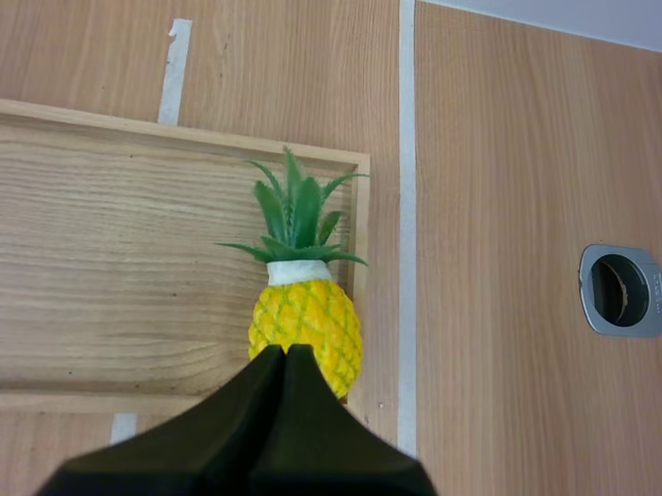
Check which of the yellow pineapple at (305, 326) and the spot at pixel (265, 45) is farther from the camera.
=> The spot at pixel (265, 45)
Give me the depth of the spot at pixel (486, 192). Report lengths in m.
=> 0.296 m
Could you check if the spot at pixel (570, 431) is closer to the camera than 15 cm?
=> No
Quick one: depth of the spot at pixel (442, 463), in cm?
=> 25.0 cm
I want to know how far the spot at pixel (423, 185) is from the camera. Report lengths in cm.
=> 28.6 cm
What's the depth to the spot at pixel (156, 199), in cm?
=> 23.8 cm
